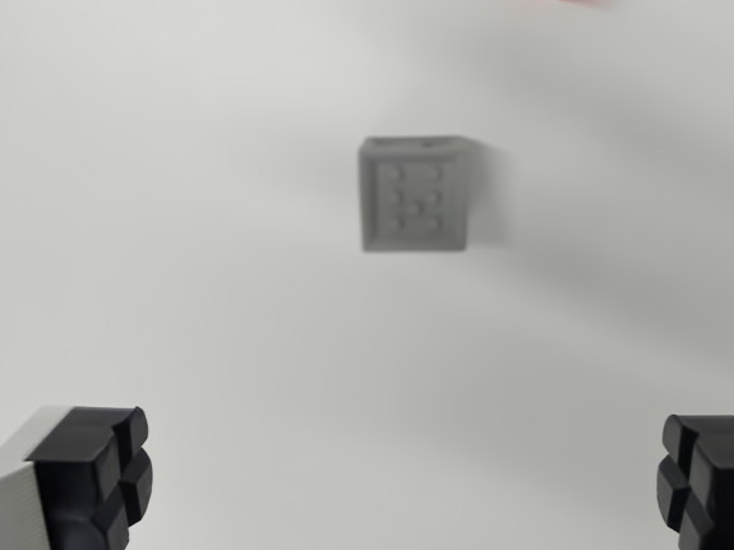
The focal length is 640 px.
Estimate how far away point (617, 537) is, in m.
0.447
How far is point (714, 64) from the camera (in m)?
0.357
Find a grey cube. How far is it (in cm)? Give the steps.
Position in the image: (412, 176)
Edges: (360, 193), (467, 193)
Size in pixels = 467 − 360 = 107 px
Physical size ≈ 5.4 cm
Distance = focal length × physical size / size in pixels = 640 × 5.4 / 107 = 32.3 cm
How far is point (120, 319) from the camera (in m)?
0.400
